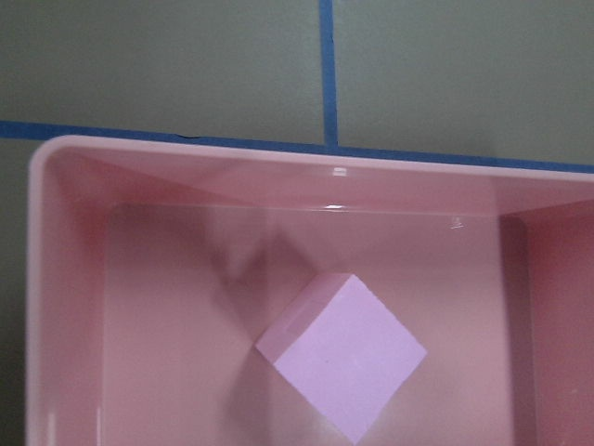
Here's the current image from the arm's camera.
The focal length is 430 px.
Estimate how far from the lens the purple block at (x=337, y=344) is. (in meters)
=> Roughly 0.227 m from the viewpoint.
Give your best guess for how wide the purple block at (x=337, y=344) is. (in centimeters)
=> That'd be about 7.9 cm.
